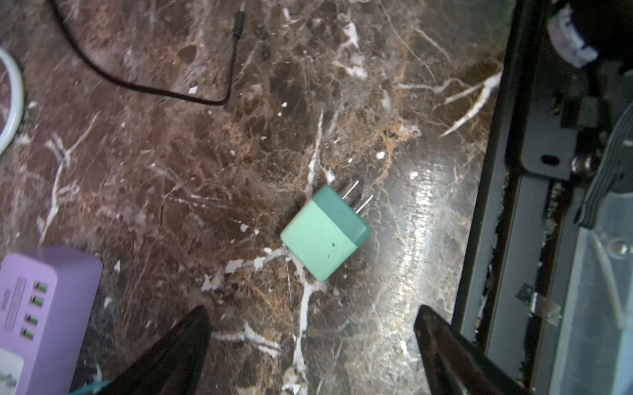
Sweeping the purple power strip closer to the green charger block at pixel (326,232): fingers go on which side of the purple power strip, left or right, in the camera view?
Left
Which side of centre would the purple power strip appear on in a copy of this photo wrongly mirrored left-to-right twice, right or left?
Left
